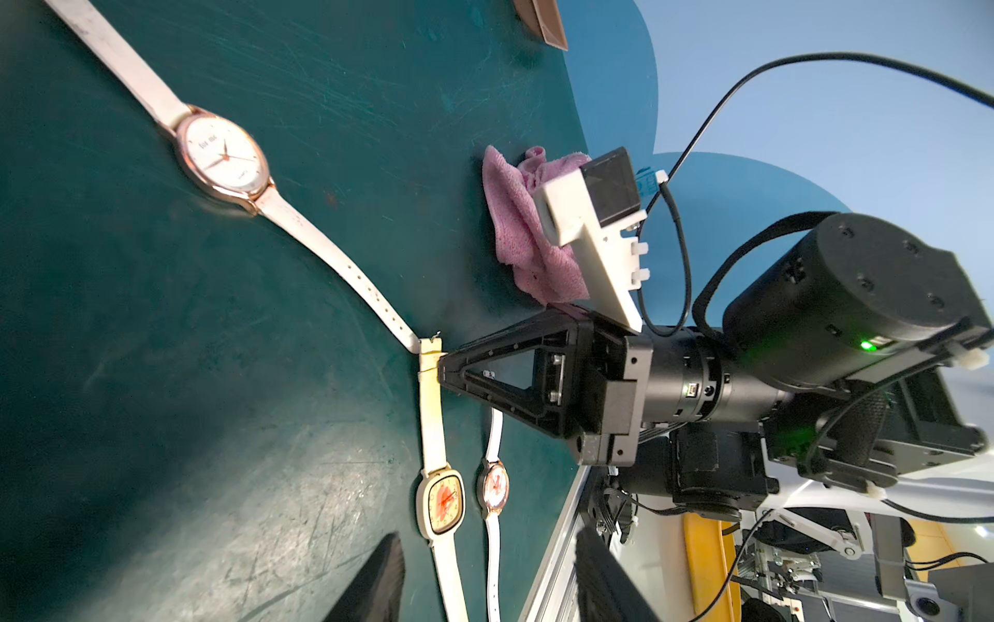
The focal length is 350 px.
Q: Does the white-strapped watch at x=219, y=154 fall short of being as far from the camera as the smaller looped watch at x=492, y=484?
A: Yes.
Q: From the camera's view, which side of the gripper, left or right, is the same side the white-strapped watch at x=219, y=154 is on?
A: Left.
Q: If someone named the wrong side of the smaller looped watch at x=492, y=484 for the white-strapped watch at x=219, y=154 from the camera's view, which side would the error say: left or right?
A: Right.
